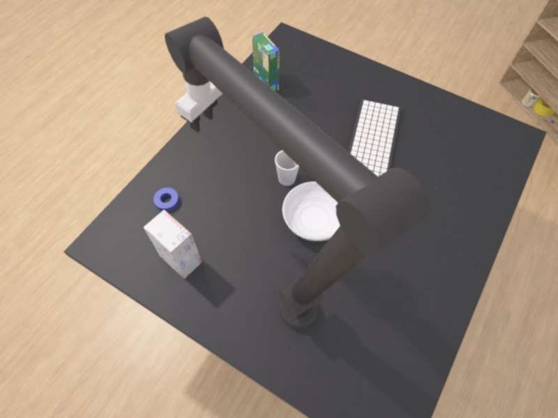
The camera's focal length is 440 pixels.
Q: depth from camera for the surface at x=282, y=109
Use meters. Round it. Reply in plain English.
A: I'd say 0.6 metres.
Q: Nearer to camera: the cup at pixel x=286, y=163, or the surface at x=131, y=37? Reply in plain English.
A: The cup at pixel x=286, y=163 is closer to the camera.
Q: Is the separation between the bowl at pixel x=310, y=212 and the camera under 0.78 metres? (yes/no)
A: no
Q: camera to the box at pixel x=266, y=60 distance pls
Use meters. Round it. Reply in plain English.
A: Maybe 1.3 metres.
Q: Camera distance of the surface at x=192, y=265 in meters? Round it. Reply in plain English.
A: Roughly 1.1 metres.
Q: How far is the surface at x=451, y=72 from where the picture was taken in meters? Round it. Reply in plain English.
A: About 2.5 metres from the camera.
Q: Estimate depth: the surface at x=160, y=246. Use meters. Round it. Reply in plain English.
A: I'd say 1.0 metres.
Q: What's the spatial distance between the cup at pixel x=286, y=163 and the box at pixel x=266, y=60 in meters? Round it. Reply in plain English.
A: My estimate is 0.3 metres.
